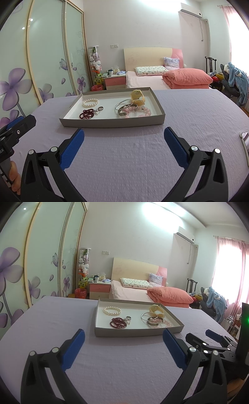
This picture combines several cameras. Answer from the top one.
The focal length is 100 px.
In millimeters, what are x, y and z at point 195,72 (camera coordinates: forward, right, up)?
(1030, 988, 389)

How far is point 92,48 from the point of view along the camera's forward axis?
1.853m

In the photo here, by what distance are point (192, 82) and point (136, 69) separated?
1.176 metres

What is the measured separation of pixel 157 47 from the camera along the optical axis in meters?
1.905

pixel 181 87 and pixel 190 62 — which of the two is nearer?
pixel 181 87

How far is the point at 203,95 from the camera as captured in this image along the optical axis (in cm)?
36.6

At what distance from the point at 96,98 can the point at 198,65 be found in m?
3.010

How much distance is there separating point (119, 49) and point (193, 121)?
7.207ft

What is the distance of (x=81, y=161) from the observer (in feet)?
0.553

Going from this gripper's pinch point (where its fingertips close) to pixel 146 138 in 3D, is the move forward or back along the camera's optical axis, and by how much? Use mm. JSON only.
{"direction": "forward", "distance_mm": 90}

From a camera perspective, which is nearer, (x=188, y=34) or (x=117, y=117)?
(x=117, y=117)

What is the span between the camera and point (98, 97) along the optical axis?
0.436 meters

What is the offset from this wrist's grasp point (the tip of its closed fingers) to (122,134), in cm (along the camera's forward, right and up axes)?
(11.0, -0.6, -5.0)

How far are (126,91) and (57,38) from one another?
4.733ft

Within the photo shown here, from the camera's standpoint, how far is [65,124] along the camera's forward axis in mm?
267

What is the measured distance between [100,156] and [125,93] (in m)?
0.302

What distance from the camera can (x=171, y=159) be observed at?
0.507 feet

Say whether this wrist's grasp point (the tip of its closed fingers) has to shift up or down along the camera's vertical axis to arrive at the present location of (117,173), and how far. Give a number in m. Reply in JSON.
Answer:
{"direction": "down", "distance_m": 0.104}

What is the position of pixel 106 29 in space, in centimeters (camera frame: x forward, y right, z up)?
(176.9, -42.2, 166.6)

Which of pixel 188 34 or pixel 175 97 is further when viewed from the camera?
pixel 188 34

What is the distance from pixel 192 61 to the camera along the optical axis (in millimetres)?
2029

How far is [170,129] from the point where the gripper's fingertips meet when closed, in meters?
0.061

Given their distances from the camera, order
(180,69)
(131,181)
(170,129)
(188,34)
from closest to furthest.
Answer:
(170,129)
(131,181)
(180,69)
(188,34)

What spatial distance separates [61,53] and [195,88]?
2016 mm

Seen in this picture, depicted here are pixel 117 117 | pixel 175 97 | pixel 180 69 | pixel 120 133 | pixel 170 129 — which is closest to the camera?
pixel 170 129

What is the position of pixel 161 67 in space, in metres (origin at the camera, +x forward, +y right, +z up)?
(1.900, 0.825, 0.732)

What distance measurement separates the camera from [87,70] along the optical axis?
2117 millimetres
